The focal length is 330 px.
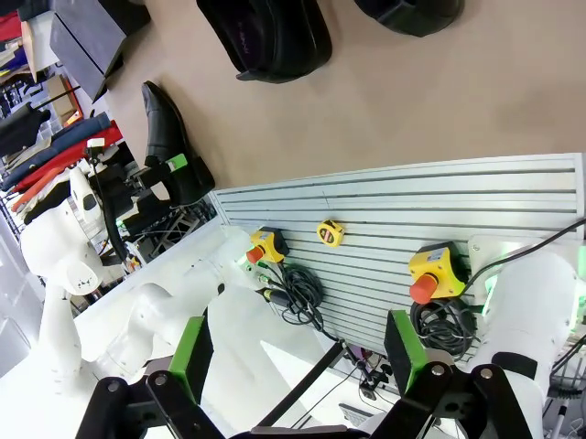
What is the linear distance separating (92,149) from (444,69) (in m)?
0.547

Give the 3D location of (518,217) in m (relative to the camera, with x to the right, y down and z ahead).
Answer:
(0.327, -0.014, 0.406)

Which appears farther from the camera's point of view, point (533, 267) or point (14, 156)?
point (14, 156)

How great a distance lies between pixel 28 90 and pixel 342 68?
7.938 metres

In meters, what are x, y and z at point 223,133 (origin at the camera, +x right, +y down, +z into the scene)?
(-0.121, -0.162, 0.557)

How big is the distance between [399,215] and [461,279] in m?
0.160

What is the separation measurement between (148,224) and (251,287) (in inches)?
89.59

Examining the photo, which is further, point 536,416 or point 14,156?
point 14,156

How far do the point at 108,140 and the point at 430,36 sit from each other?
180.8 centimetres

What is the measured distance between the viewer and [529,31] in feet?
0.596

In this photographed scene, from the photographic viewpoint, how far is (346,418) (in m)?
1.128

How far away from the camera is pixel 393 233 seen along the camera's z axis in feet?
2.008

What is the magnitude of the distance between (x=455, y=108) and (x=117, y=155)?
186.7cm

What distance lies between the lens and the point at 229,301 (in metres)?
1.449

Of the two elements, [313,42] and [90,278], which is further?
[90,278]

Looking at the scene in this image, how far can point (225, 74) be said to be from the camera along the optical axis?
0.463m

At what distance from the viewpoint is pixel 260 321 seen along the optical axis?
140.6 cm

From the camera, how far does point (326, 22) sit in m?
0.307

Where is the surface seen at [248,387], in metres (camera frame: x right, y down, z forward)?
(-0.197, 0.706, 1.338)

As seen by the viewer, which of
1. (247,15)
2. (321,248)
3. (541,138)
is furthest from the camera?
(321,248)

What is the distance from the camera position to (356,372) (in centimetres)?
95.6

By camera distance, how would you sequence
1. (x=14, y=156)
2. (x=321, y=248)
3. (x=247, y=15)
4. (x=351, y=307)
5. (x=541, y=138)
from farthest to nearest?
(x=14, y=156), (x=351, y=307), (x=321, y=248), (x=247, y=15), (x=541, y=138)

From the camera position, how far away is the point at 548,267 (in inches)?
14.50
